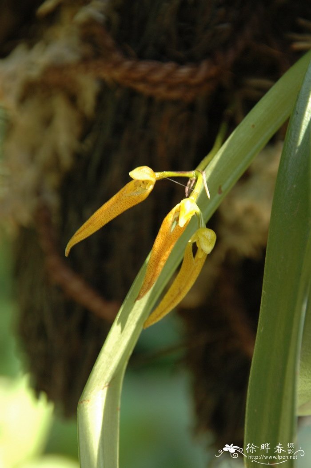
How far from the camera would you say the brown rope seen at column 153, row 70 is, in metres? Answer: About 0.340 m from the camera.
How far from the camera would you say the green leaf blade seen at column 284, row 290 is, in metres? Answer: About 0.248 m from the camera.
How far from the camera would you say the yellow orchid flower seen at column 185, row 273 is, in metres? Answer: About 0.271 m from the camera.
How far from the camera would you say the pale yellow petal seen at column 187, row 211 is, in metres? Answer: About 0.253 m from the camera.
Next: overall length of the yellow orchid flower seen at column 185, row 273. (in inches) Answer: Roughly 1.7 in at its longest.
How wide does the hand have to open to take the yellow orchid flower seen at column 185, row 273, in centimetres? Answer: I'd say 0.7 cm.
